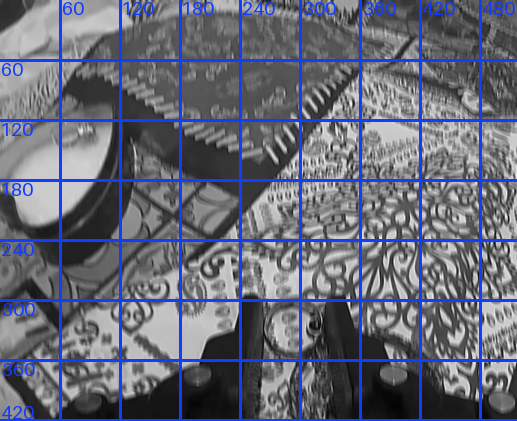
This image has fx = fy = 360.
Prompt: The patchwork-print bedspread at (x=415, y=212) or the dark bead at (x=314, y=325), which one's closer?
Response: dark bead

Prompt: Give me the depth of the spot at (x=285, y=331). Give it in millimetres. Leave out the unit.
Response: 125

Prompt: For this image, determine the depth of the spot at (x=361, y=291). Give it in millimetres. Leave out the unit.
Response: 131

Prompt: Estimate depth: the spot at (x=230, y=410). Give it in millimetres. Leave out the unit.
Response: 68

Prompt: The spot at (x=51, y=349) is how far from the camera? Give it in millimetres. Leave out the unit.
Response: 115

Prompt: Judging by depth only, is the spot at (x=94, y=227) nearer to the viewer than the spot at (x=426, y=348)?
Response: No

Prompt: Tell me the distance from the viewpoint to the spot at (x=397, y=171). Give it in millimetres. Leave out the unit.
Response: 192

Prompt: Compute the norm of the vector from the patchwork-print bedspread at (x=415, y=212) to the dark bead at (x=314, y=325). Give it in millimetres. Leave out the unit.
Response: 68

